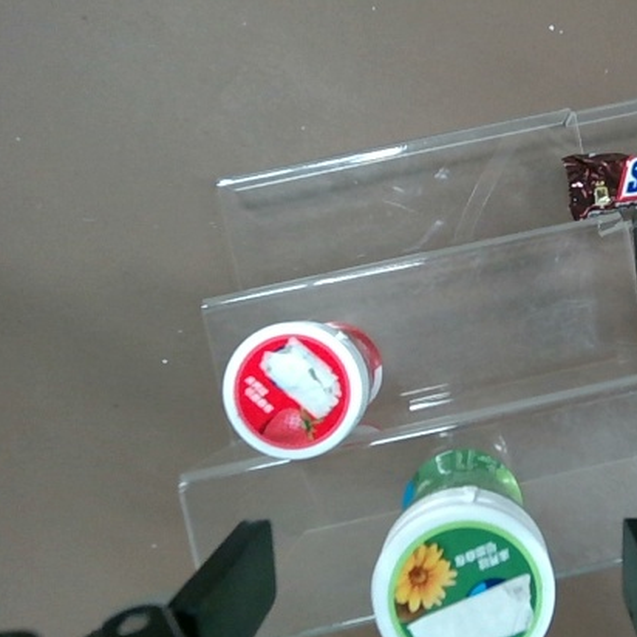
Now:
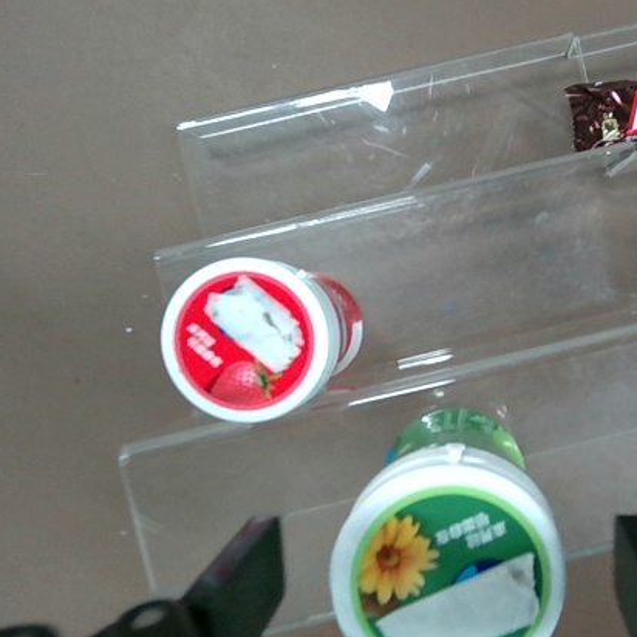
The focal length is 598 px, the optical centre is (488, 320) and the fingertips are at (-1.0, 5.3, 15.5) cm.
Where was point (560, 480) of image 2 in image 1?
[551, 510]
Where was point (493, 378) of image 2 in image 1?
[497, 423]
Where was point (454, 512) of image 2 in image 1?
[470, 541]
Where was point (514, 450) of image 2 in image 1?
[513, 486]
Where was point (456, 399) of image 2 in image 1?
[465, 440]
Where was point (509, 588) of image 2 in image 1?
[511, 601]
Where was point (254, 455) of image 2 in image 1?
[295, 484]
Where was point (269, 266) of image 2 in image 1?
[314, 330]
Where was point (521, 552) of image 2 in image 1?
[520, 573]
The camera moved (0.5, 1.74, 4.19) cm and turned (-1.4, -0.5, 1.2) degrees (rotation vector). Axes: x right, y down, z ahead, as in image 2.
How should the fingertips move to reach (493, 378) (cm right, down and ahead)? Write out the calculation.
Match in image 1: (497, 423)
Lens distortion: small
Corrected for the turn = (497, 423) rotated by (1.4, 0.5, -1.2) degrees = (504, 408)
Shift in y = 408 - 378 = 30 px
Pixels from centre = 408 - 320 = 88 px
Depth = (focal length * move down - pixels from centre * move ahead) / shift = (598 * 1.74 - 88 * 4.19) / 30 = (1040.52 - 368.72) / 30 = 671.8 / 30 = 22.4 cm
Right of the camera = (x - centre x) * depth / focal length = (493 - 488) * 22.4 / 598 = 0.2 cm
Down from the camera = (y - centre y) * depth / focal length = (378 - 320) * 22.4 / 598 = 2.2 cm
Offset = (right, down, depth) - fingertips = (0.2, 2.2, 22.4) - (-1.0, 5.3, 15.5) = (1.2, -3.1, 6.9) cm
Is that point where the fingertips would close? no
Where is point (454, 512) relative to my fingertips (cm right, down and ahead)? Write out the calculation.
Match in image 1: (470, 541)
Lens distortion: small
Corrected for the turn = (470, 541) rotated by (1.4, 0.5, -1.2) degrees = (480, 525)
Shift in x = 480 - 454 = 26 px
Pixels from centre = 480 - 488 = -8 px
Depth = (focal length * move right - pixels from centre * move ahead) / shift = (598 * 0.5 - (-8) * 4.19) / 26 = (299 - (-33.52)) / 26 = 332.52 / 26 = 12.8 cm
Right of the camera = (x - centre x) * depth / focal length = (454 - 488) * 12.8 / 598 = -0.7 cm
Down from the camera = (y - centre y) * depth / focal length = (512 - 320) * 12.8 / 598 = 4.1 cm
Offset = (right, down, depth) - fingertips = (-0.7, 4.1, 12.8) - (-1.0, 5.3, 15.5) = (0.3, -1.2, -2.7) cm
Is that point where the fingertips would close? maybe
